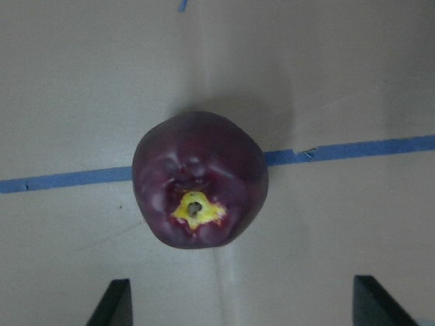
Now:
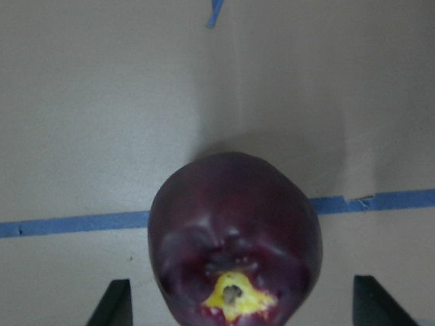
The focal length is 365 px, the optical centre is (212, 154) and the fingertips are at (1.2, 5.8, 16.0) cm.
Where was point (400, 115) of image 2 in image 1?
[336, 82]
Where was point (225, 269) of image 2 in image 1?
[188, 188]
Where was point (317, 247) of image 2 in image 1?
[261, 178]
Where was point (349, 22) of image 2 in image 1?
[291, 6]
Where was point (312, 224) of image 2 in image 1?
[258, 162]
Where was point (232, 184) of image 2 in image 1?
[194, 129]
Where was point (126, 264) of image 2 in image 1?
[116, 212]
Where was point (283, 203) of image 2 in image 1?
[233, 143]
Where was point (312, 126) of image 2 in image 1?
[265, 92]
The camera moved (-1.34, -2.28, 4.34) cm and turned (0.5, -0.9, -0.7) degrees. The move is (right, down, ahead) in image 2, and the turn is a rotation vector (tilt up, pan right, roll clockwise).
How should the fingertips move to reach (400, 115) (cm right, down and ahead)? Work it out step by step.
Match in image 1: (336, 82)
Lens distortion: small
Without the rotation = (336, 82) rotated by (-0.5, 0.9, 0.7) degrees = (343, 86)
Shift in x = 343 − 400 = -57 px
Pixels from centre = 343 − 212 = 131 px
Depth = (focal length × move right − pixels from centre × move ahead) ÷ shift = (365 × (-1.34) − 131 × 4.34) ÷ (-57) = (-489.1 − 568.54) ÷ (-57) = -1057.64 ÷ (-57) = 18.6 cm
Right of the camera = (x − centre x) × depth ÷ focal length = (400 − 212) × 18.6 ÷ 365 = 9.6 cm
Down from the camera = (y − centre y) × depth ÷ focal length = (115 − 154) × 18.6 ÷ 365 = -2.0 cm
From the fingertips = (right, down, depth) − fingertips = (9.6, -2.0, 18.6) − (1.2, 5.8, 16.0) = (8.4, -7.8, 2.6) cm
Is that point where the fingertips would close? no
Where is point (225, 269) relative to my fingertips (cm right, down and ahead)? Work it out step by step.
Match in image 1: (188, 188)
Lens distortion: small
Without the rotation = (188, 188) rotated by (-0.5, 0.9, 0.7) degrees = (193, 191)
Shift in y = 191 − 269 = -78 px
Pixels from centre = 191 − 154 = 37 px
Depth = (focal length × move down − pixels from centre × move ahead) ÷ shift = (365 × (-2.28) − 37 × 4.34) ÷ (-78) = (-832.2 − 160.58) ÷ (-78) = -992.78 ÷ (-78) = 12.7 cm
Right of the camera = (x − centre x) × depth ÷ focal length = (225 − 212) × 12.7 ÷ 365 = 0.5 cm
Down from the camera = (y − centre y) × depth ÷ focal length = (269 − 154) × 12.7 ÷ 365 = 4.0 cm
From the fingertips = (right, down, depth) − fingertips = (0.5, 4.0, 12.7) − (1.2, 5.8, 16.0) = (-0.7, -1.8, -3.3) cm
Is that point where the fingertips would close? no
